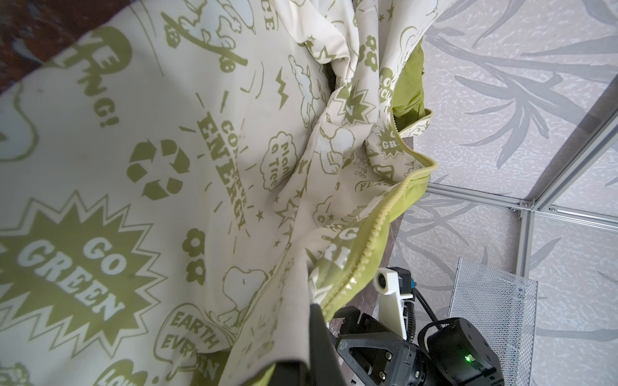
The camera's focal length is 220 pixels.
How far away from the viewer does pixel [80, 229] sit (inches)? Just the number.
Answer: 3.0
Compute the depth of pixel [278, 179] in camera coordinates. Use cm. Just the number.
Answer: 15.5
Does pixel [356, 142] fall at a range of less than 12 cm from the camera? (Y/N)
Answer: N
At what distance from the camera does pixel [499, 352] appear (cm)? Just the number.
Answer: 61.5
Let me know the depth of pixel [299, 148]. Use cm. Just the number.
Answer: 16.4
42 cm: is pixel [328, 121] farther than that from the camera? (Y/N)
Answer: N
